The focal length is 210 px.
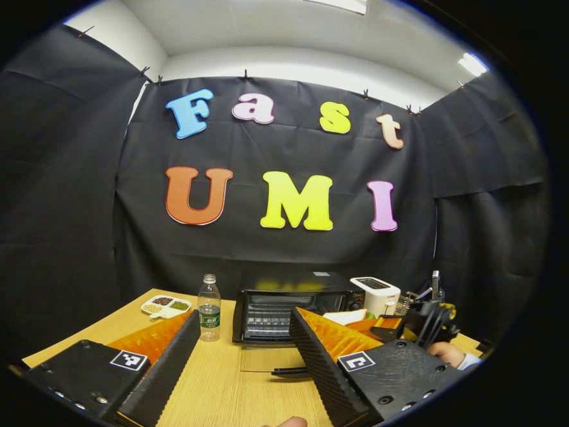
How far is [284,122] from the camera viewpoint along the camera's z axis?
97.9 centimetres

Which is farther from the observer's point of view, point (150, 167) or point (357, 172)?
point (357, 172)

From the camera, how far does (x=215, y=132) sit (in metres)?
0.893

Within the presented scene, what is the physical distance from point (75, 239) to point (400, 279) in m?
1.508

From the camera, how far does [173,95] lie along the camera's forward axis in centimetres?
85.2

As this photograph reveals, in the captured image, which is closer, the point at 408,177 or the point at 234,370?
the point at 234,370

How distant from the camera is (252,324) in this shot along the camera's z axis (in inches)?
19.11

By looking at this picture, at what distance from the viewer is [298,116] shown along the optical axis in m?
1.002

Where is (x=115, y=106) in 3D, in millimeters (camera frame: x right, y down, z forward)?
(-763, -611, 589)

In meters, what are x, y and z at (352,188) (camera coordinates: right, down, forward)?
(0.339, -0.142, 0.966)

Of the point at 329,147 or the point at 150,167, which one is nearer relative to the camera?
the point at 150,167

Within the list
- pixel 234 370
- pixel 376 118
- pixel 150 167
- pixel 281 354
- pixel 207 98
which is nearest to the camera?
pixel 234 370

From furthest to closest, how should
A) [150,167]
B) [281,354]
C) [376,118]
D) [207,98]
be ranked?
[376,118] → [207,98] → [150,167] → [281,354]

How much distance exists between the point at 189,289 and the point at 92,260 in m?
0.466

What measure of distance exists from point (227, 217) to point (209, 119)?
23.06 inches

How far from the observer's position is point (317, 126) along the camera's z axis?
3.339ft

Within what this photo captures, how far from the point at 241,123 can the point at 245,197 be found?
44.3 cm

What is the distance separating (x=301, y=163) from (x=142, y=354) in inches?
38.87

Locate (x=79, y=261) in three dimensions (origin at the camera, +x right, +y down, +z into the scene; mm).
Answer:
(-789, 205, 474)

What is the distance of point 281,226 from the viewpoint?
88.2 cm

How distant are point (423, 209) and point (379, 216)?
0.325 metres

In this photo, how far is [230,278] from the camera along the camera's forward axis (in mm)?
807

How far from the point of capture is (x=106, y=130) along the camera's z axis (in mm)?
581
